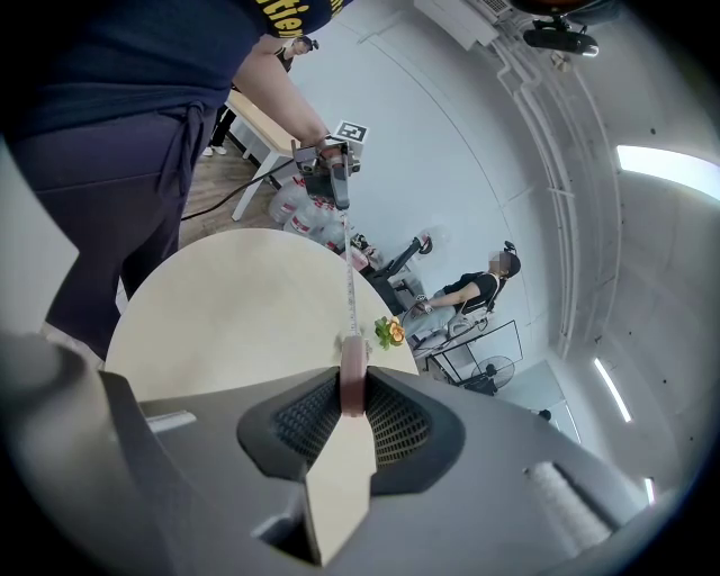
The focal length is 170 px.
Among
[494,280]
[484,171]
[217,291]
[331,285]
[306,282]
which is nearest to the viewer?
[217,291]

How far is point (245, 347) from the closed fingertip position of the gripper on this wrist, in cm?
27.2

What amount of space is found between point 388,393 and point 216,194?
1.967 metres

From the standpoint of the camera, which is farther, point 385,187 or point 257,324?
point 385,187

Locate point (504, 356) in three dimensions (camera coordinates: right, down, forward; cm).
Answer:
(285.8, 139.0, 256.4)

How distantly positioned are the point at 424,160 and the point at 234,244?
2042 millimetres

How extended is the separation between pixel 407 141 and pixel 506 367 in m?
3.927

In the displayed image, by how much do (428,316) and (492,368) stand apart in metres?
2.475

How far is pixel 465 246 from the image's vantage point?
6.397ft

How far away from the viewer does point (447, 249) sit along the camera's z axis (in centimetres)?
199.7

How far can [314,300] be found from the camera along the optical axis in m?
0.489

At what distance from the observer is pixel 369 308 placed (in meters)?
0.720

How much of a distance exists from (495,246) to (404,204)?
137.7 centimetres

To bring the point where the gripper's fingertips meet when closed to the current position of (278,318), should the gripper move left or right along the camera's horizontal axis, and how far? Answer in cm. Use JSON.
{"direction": "left", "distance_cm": 17.6}

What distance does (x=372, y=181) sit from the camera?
1744 millimetres

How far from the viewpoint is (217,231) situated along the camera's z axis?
41.53 inches

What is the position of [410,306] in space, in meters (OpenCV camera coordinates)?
(0.620, 0.259, 1.974)

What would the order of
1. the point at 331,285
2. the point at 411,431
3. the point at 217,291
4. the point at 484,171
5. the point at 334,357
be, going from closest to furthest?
the point at 411,431 < the point at 217,291 < the point at 334,357 < the point at 331,285 < the point at 484,171

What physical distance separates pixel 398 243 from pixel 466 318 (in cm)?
120.4

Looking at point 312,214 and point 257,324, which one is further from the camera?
point 312,214

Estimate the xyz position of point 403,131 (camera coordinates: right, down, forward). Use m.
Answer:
(0.489, -1.670, 1.433)

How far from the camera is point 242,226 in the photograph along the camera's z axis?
1.276m

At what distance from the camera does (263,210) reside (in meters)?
1.596

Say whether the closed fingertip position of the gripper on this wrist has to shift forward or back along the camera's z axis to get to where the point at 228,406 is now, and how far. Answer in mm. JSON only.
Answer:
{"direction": "back", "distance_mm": 59}

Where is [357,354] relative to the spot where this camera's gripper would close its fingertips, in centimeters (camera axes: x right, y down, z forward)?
(0.6, -1.0, -0.7)

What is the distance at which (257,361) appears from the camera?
0.278 m

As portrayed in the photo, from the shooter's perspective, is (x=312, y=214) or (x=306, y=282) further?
(x=312, y=214)
